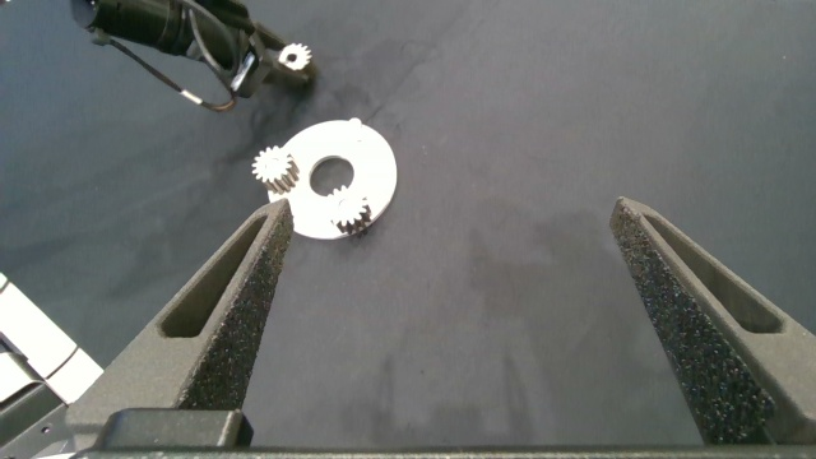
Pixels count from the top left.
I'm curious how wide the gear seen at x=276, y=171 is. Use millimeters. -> 46
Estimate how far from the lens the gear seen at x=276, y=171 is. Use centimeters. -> 42.2
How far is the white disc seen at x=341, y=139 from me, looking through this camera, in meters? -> 0.449
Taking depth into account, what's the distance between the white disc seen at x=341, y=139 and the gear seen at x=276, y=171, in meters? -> 0.078
